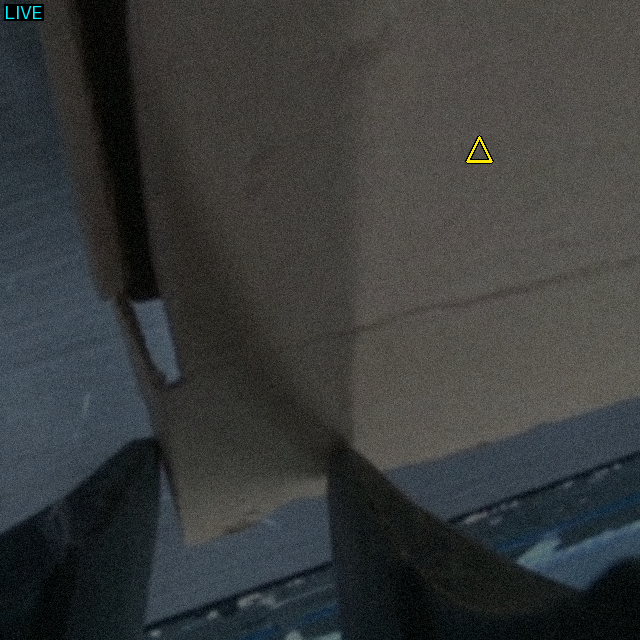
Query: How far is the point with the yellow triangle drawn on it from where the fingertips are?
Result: 3.0 inches
